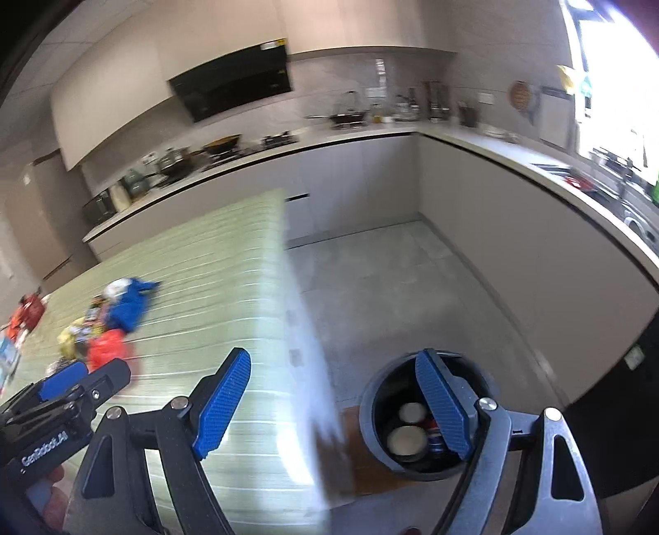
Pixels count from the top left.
Need depth of pixel 395,262 from the camera.
Answer: 63.9 inches
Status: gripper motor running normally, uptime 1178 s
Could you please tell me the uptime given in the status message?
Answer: The uptime is 1178 s.
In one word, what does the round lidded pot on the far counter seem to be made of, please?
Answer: Metal
Tell which is farther away: the spot at 363,469 or pixel 531,398.
Answer: pixel 531,398
Checking: how far is pixel 279,90 from my camera right now?
Answer: 58.9 inches
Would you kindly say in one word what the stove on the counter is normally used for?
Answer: Cooking
How far does pixel 215,115 lie from the point of view of this shot?
Answer: 60.4 inches
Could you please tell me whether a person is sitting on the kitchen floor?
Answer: No, nobody is.
